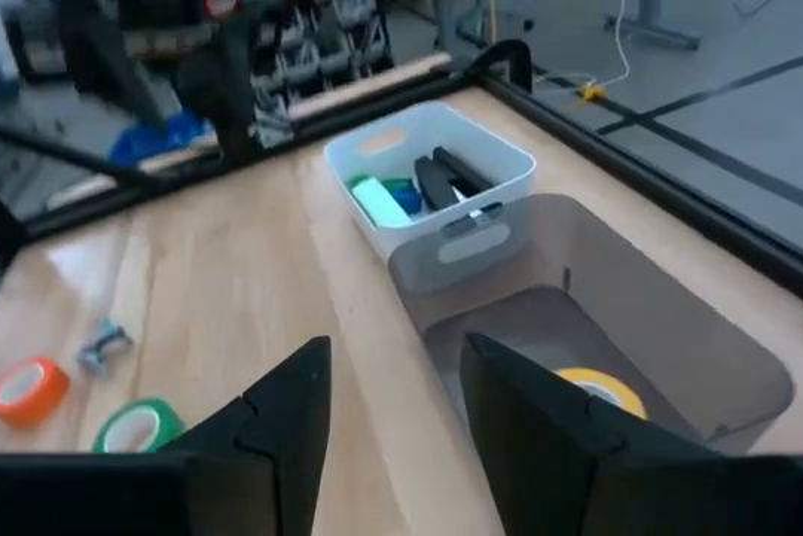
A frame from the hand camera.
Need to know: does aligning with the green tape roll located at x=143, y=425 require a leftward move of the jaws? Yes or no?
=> yes
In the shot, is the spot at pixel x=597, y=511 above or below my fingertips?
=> below
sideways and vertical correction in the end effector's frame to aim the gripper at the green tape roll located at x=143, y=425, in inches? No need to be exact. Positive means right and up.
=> [-7, -7]
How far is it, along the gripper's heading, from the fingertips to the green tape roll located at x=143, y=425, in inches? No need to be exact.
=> 8
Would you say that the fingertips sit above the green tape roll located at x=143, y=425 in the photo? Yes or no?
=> yes
